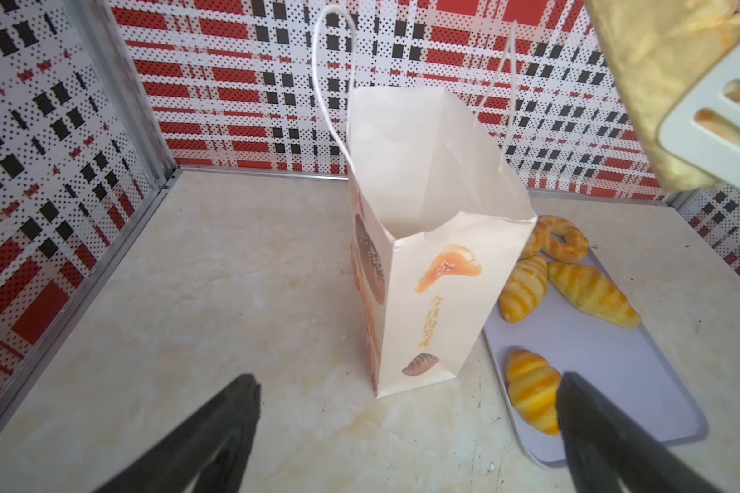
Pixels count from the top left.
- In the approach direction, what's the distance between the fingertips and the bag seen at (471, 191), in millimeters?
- 240 millimeters
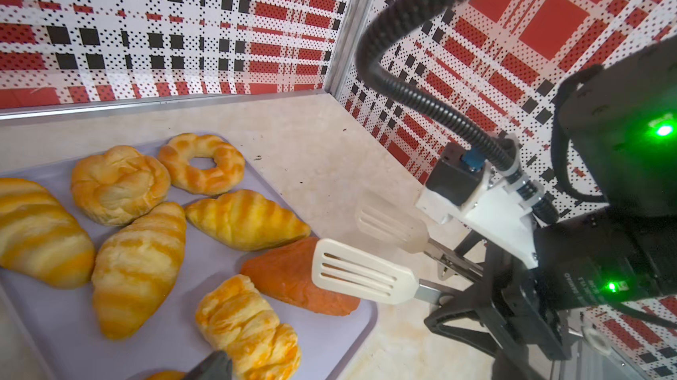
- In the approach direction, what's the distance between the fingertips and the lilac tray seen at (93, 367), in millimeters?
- 89 millimeters
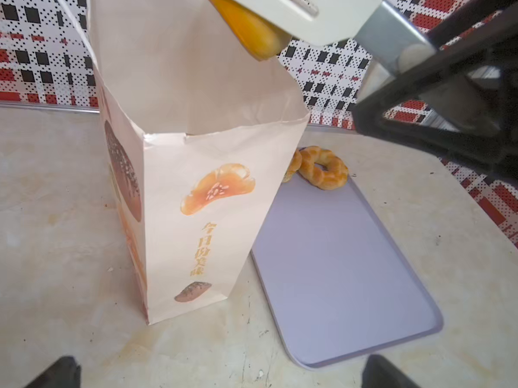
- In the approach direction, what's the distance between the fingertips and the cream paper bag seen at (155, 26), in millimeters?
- 293 millimeters
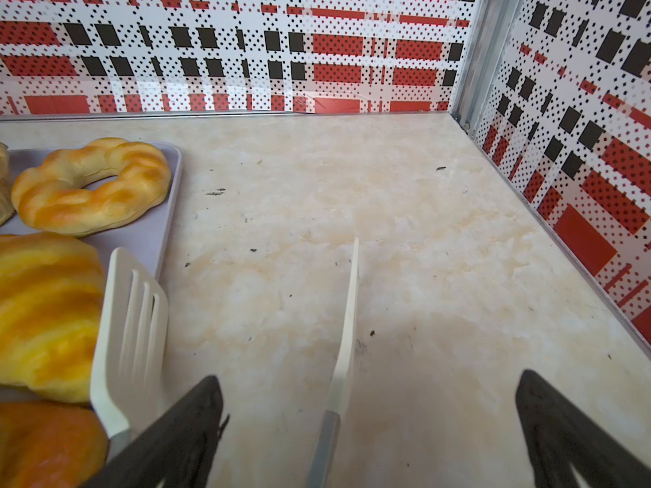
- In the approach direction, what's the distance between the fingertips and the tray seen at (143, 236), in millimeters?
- 140 millimeters
